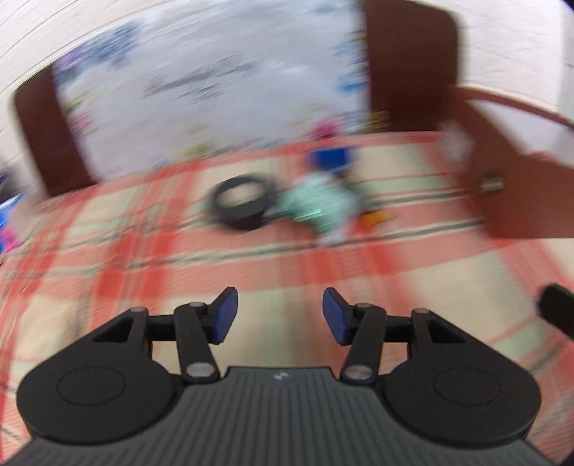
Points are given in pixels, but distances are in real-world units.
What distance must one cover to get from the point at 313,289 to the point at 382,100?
1.058 ft

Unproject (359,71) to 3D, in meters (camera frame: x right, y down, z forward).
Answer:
(0.116, -0.229, 0.325)

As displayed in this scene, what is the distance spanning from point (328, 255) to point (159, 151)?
31.3 cm

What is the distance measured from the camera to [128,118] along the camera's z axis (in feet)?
1.08

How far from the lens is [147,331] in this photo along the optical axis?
80mm

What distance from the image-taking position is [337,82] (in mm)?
335

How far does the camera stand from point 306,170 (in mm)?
304

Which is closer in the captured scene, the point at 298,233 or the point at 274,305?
the point at 274,305

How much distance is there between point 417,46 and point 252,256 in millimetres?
391

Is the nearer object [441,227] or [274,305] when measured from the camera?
[274,305]

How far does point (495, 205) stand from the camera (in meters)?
0.18

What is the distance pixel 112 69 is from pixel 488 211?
49.3cm

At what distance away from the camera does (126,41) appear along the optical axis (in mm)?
255

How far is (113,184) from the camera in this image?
359mm

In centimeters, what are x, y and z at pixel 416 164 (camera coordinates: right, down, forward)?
(17.3, -8.2, 29.7)

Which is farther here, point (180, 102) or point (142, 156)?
point (142, 156)

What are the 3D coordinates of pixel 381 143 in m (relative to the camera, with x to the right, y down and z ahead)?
(0.143, -0.120, 0.341)

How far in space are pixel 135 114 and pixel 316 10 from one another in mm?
297

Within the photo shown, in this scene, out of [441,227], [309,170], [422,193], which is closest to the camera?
[441,227]

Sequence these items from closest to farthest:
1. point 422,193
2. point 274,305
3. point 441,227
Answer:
point 274,305 → point 441,227 → point 422,193

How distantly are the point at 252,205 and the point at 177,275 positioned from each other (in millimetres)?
92

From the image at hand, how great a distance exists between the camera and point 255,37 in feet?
0.94

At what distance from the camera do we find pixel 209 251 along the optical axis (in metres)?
0.23
